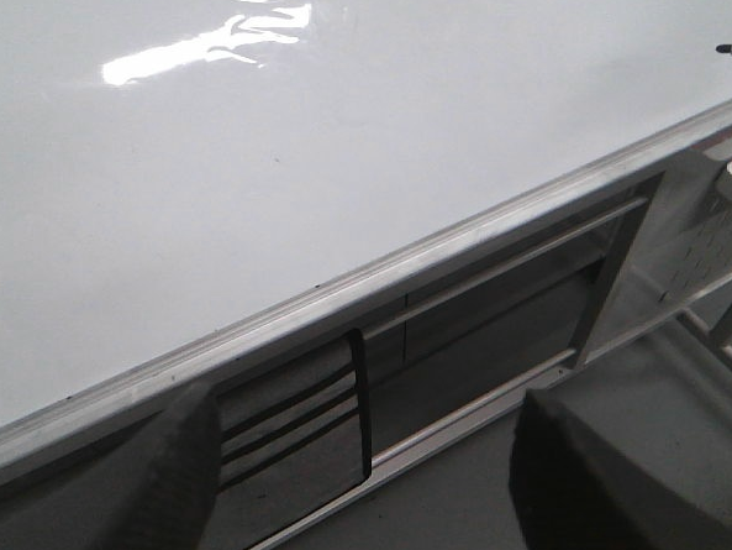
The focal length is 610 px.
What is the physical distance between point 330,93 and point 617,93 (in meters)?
0.20

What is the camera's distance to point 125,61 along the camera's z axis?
27.8 centimetres

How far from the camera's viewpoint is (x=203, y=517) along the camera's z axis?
0.341 feet

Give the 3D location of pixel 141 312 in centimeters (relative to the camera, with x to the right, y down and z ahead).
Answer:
(-11.3, 1.9, 30.9)

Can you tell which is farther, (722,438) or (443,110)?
(722,438)

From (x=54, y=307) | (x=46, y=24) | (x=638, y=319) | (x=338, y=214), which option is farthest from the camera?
(x=638, y=319)

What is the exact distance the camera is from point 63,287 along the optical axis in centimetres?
29.2

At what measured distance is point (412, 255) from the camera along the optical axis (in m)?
0.36

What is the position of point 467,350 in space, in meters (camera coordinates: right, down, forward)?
(0.214, 0.159, 1.287)

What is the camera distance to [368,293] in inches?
13.98

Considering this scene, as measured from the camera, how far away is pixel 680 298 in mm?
832

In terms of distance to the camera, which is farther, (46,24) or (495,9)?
(495,9)

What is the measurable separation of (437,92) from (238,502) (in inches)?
15.43

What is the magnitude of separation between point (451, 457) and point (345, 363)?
0.74 metres

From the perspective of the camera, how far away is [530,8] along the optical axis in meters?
0.35

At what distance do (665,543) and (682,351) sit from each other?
136.5 cm

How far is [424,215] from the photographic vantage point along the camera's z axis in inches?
14.23

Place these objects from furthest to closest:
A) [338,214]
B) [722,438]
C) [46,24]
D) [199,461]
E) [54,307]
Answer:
[722,438] → [338,214] → [54,307] → [46,24] → [199,461]

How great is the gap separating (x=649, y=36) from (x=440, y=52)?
0.503ft

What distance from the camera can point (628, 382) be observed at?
4.049 ft

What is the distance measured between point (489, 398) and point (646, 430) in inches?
24.09

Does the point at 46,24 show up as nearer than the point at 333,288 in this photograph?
Yes

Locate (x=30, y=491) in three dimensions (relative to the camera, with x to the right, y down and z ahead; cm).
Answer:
(-20.8, 13.3, 38.6)
